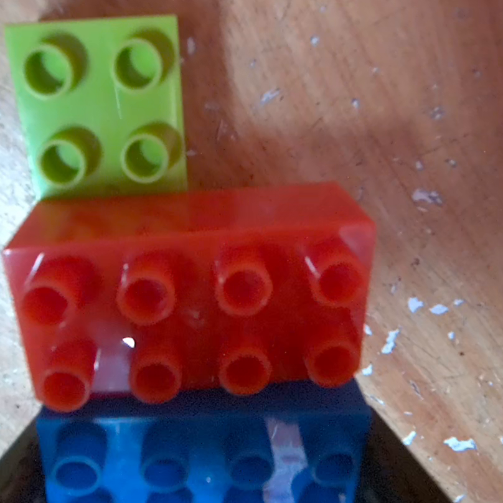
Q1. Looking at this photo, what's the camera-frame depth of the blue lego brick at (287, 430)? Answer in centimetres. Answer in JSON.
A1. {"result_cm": 8.0}

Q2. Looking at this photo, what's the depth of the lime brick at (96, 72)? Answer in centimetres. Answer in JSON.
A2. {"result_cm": 8.1}

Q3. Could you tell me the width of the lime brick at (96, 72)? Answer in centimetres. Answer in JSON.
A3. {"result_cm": 3.2}

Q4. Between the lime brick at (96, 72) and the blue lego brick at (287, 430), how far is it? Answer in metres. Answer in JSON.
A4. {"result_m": 0.074}

